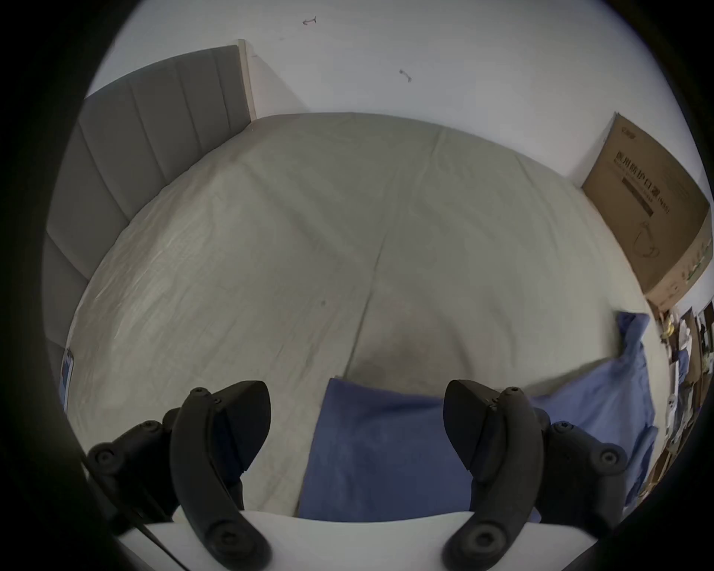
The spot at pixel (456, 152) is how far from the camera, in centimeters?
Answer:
The spot at pixel (456, 152) appears at a camera distance of 40.8 cm.
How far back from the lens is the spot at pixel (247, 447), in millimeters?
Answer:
The spot at pixel (247, 447) sits 63 mm from the camera.
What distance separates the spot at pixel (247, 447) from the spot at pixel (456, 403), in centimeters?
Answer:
The straight-line distance between the spot at pixel (247, 447) and the spot at pixel (456, 403) is 9.9 cm.
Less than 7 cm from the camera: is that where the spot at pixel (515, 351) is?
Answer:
no
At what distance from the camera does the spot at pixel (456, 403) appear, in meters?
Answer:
Measured from the camera, the spot at pixel (456, 403) is 0.087 m away.
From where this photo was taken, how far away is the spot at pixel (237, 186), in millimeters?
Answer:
The spot at pixel (237, 186) sits 300 mm from the camera.
